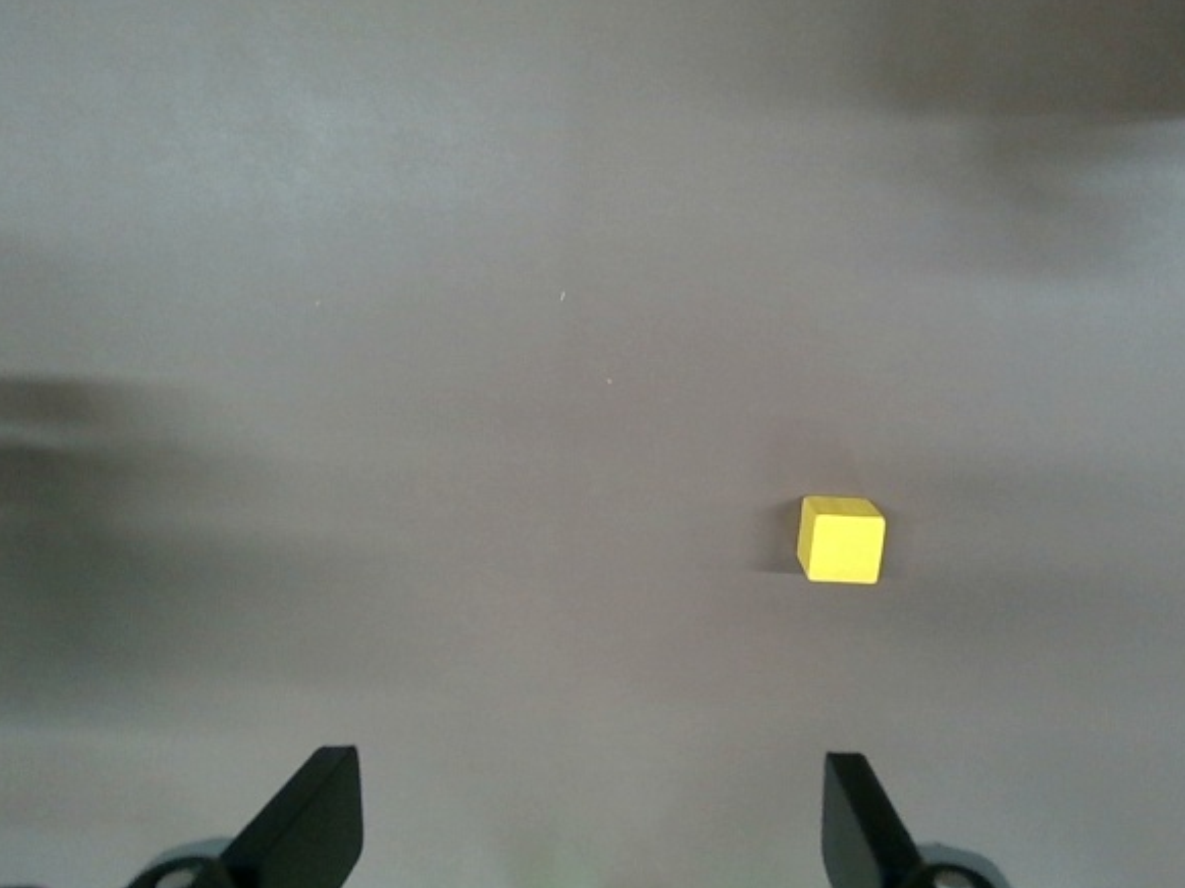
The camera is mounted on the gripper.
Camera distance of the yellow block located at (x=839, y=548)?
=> 54.9 cm
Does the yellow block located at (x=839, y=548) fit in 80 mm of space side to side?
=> Yes
